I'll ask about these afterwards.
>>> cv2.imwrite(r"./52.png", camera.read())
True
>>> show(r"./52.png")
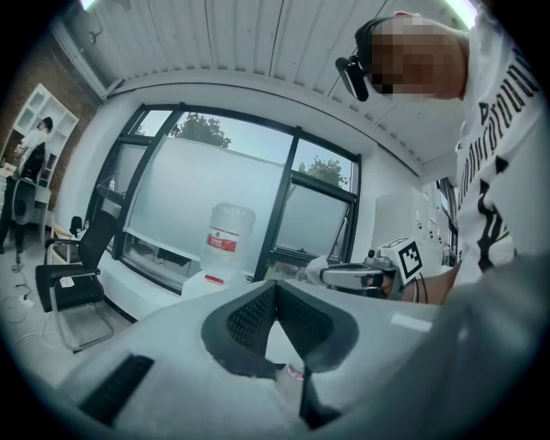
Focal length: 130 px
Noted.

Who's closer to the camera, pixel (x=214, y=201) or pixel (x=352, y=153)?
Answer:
Pixel (x=214, y=201), I think.
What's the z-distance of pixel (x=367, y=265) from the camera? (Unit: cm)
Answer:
Roughly 23 centimetres from the viewpoint.
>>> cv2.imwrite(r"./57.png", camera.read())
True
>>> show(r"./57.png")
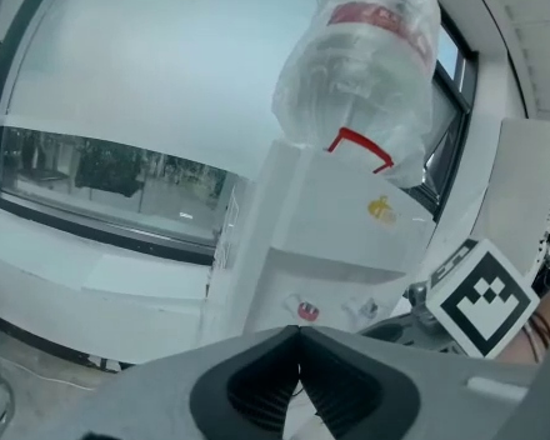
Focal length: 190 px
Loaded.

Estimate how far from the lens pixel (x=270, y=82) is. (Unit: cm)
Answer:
Maybe 68 centimetres.
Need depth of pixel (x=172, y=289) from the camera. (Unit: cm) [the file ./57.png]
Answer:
Its depth is about 59 centimetres.
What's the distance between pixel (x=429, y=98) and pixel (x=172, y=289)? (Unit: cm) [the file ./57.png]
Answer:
Just about 84 centimetres.
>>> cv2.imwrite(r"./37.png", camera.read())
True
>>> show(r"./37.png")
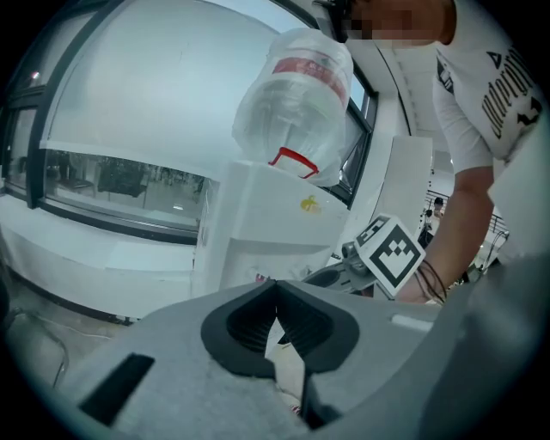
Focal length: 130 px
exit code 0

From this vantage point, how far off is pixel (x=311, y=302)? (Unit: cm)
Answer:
Pixel (x=311, y=302) sits about 7 centimetres away.
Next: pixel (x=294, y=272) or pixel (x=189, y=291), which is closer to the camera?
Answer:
pixel (x=294, y=272)
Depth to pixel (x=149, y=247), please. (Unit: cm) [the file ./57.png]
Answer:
It's roughly 70 centimetres from the lens.
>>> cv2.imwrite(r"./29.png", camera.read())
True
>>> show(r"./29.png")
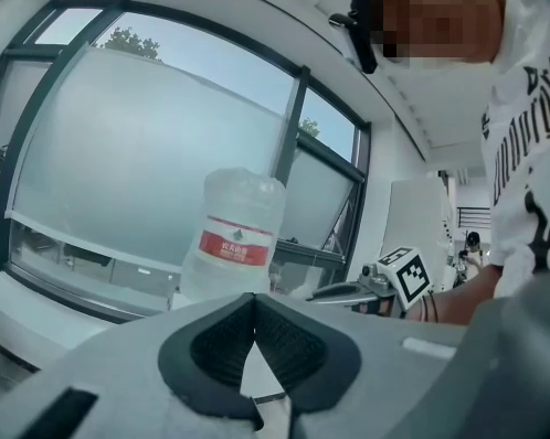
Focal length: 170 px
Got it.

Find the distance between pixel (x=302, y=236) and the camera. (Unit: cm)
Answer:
It's about 146 centimetres away.
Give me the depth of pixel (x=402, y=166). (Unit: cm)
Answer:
Approximately 148 centimetres.
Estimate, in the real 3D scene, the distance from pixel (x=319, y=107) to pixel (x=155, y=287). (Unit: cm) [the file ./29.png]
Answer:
That's roughly 202 centimetres.
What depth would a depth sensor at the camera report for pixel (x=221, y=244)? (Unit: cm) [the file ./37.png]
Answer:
Somewhere near 17 centimetres.
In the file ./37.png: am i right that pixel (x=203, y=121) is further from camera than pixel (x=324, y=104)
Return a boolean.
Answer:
True
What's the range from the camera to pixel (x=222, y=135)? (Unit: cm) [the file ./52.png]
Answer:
It's about 135 centimetres away.
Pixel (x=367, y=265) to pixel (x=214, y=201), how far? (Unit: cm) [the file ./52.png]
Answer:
They're about 133 centimetres apart.
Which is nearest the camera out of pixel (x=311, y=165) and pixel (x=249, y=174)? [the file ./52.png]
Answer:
That's pixel (x=249, y=174).
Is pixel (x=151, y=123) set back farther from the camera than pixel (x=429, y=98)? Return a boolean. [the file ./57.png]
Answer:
True
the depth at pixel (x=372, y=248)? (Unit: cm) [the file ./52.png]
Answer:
Close to 105 centimetres.
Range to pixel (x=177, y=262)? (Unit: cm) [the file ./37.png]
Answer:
Around 52 centimetres.
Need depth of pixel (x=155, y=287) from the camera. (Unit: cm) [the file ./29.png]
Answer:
91 centimetres or so.
